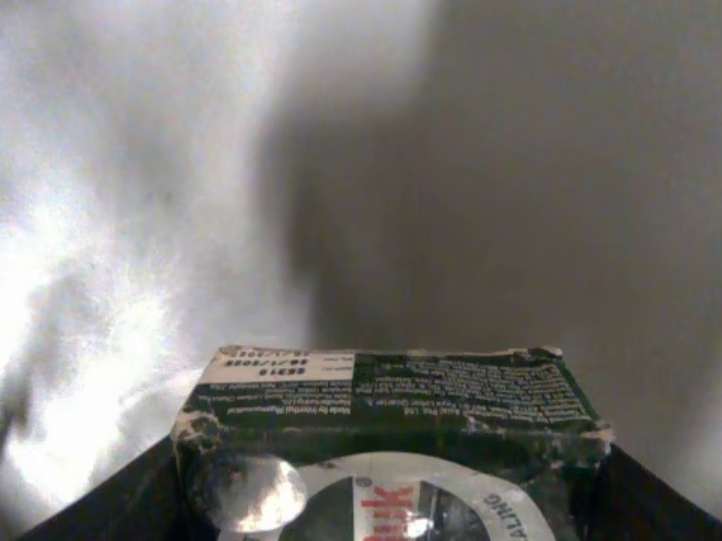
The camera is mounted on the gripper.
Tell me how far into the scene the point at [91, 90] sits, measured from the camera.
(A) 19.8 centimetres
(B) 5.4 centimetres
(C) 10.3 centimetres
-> (C) 10.3 centimetres
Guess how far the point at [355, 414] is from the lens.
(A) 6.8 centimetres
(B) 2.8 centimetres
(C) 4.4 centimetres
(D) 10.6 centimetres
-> (A) 6.8 centimetres
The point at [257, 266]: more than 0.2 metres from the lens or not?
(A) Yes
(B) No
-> (B) No
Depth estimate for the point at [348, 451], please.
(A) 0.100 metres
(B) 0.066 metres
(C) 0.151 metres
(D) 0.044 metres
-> (B) 0.066 metres
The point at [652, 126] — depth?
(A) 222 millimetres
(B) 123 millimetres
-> (B) 123 millimetres
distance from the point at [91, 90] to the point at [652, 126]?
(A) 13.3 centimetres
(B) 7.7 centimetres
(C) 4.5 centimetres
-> (A) 13.3 centimetres
